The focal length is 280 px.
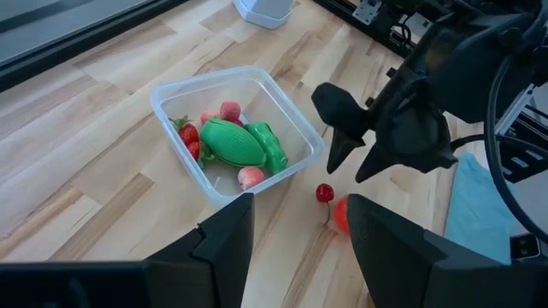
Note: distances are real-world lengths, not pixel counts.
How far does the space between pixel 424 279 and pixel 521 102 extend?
0.837 meters

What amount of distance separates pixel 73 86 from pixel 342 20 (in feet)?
2.092

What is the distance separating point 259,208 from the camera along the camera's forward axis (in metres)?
0.368

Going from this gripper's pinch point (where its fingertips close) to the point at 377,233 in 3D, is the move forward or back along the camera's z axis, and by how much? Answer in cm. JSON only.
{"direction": "back", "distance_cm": 2.9}

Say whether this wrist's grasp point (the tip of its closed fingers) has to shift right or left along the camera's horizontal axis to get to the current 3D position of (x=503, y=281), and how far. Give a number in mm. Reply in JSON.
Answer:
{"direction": "right", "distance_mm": 24}

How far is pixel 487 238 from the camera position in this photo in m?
0.469

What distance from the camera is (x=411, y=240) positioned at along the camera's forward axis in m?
0.067

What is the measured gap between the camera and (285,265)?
0.341 metres

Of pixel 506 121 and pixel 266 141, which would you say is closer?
pixel 266 141

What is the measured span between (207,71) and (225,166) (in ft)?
0.604

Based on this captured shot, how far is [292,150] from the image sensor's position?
16.19 inches

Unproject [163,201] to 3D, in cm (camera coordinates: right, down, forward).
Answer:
(-13.4, 5.3, 32.9)

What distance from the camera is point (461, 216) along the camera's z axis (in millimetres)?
479

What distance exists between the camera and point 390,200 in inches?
17.83

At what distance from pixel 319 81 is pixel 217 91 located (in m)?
0.244

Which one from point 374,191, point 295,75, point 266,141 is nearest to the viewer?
point 266,141

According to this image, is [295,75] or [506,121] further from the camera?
[506,121]

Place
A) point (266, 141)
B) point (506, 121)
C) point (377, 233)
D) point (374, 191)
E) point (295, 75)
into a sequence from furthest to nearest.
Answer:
point (506, 121)
point (295, 75)
point (374, 191)
point (266, 141)
point (377, 233)

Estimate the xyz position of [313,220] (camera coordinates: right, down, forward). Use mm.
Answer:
(52, 89, 387)

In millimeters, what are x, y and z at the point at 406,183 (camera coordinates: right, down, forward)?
(228, 47, 485)

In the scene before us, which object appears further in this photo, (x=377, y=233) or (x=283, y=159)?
(x=283, y=159)

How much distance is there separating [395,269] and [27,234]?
0.341 meters

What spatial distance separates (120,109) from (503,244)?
0.646 m

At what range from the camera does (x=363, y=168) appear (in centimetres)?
38.9

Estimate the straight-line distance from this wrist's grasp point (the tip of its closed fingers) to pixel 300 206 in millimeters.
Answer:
286

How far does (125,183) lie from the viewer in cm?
32.5

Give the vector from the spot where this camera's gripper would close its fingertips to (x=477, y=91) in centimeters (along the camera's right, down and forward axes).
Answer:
(15.1, -7.1, 11.1)
